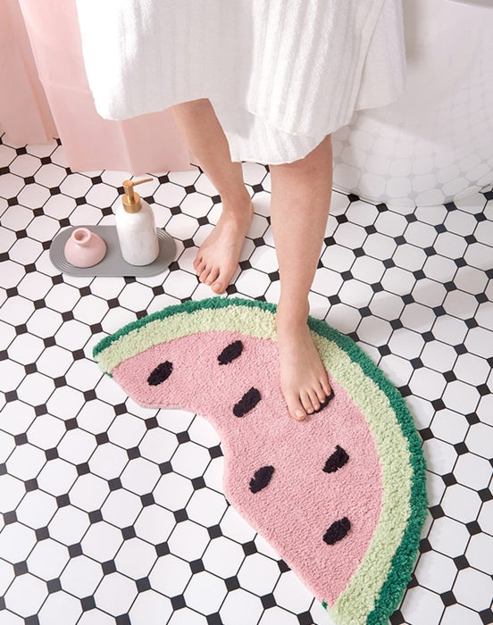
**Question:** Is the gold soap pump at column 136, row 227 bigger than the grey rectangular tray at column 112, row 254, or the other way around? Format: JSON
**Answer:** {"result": "grey rectangular tray"}

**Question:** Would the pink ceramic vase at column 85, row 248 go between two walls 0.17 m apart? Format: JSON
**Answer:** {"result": true}

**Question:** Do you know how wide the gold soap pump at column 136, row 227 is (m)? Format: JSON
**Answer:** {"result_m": 0.08}

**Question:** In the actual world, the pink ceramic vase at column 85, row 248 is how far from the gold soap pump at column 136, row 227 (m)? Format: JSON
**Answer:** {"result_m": 0.14}

